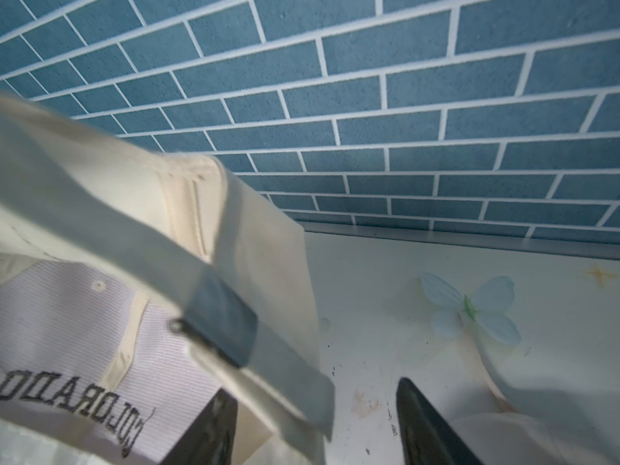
Question: Which is the closer of the two, the spot at pixel (472, 193) or the spot at pixel (207, 443)?
(a) the spot at pixel (472, 193)
(b) the spot at pixel (207, 443)
Answer: b

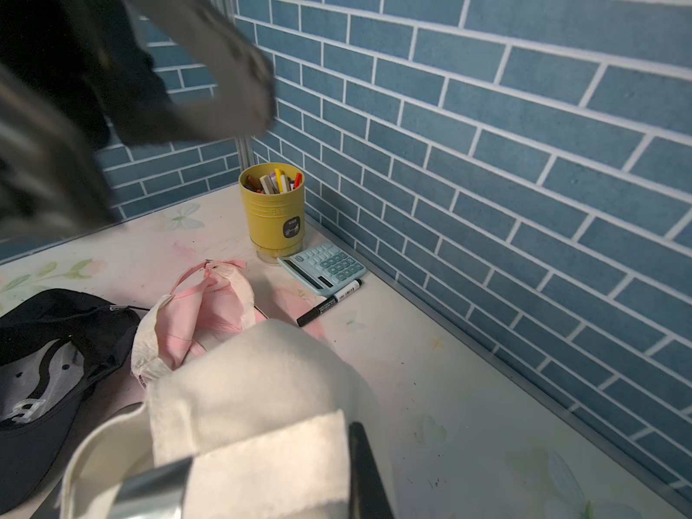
Question: Which is the closer of the two, the spot at pixel (651, 293) or the spot at pixel (493, 418)?
(a) the spot at pixel (651, 293)
(b) the spot at pixel (493, 418)
Answer: a

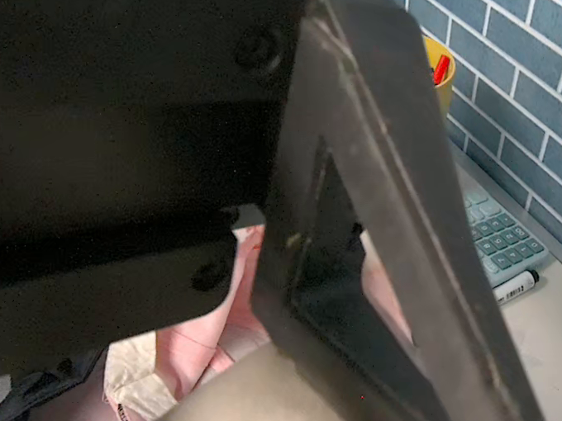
Question: Which is the closer of the two, the spot at pixel (405, 144) or the spot at pixel (507, 29)?
(a) the spot at pixel (405, 144)
(b) the spot at pixel (507, 29)
Answer: a

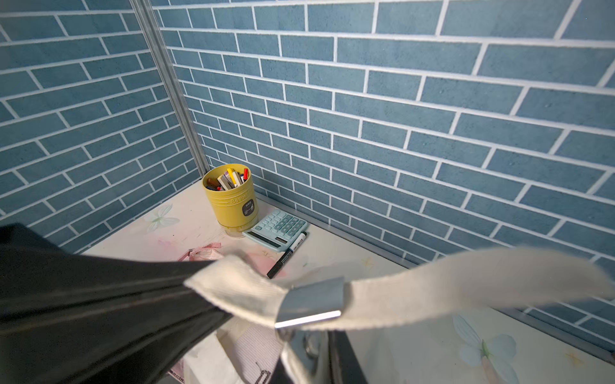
Question: Which is the closer of the two, the spot at pixel (176, 69) or the spot at pixel (466, 237)?
(a) the spot at pixel (466, 237)
(b) the spot at pixel (176, 69)
Answer: a

